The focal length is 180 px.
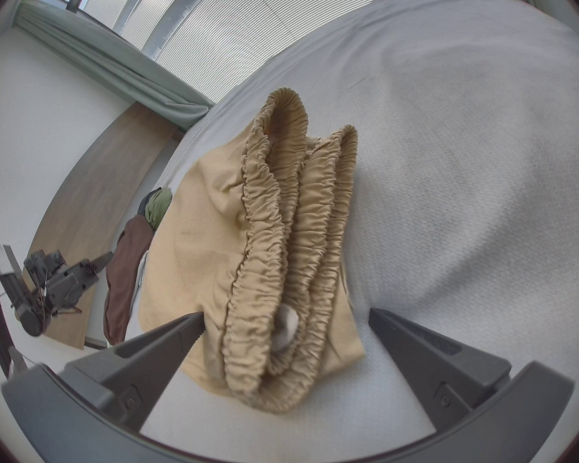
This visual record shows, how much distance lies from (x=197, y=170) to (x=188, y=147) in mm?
576

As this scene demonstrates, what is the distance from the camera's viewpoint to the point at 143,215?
1.445ft

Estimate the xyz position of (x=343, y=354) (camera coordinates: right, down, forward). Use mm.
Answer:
(23, 53, 67)

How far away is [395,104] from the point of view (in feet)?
0.329

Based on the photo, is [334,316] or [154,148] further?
[154,148]

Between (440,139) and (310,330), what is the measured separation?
0.119m

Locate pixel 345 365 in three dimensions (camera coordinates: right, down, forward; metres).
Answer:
(0.024, 0.057, 0.064)

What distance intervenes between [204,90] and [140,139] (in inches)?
21.40

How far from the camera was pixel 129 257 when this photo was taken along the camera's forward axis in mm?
360

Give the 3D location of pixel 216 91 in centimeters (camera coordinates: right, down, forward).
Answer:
(-49.3, -95.3, 96.0)

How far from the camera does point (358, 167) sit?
101 millimetres

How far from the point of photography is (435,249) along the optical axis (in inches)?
2.39

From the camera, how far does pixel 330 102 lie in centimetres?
14.9

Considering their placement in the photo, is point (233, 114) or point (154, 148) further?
point (154, 148)

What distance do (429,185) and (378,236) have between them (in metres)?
0.036

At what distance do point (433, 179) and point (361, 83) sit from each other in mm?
135

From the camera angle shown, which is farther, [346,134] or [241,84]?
[241,84]

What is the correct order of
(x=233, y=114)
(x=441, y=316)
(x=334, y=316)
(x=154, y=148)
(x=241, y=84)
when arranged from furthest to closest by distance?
(x=154, y=148), (x=241, y=84), (x=233, y=114), (x=334, y=316), (x=441, y=316)

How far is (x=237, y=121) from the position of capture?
1.082 feet

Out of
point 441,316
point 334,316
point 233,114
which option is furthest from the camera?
point 233,114

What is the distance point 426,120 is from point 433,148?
0.025 meters

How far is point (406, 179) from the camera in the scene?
3.11 inches

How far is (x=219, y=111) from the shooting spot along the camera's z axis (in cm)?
60.9
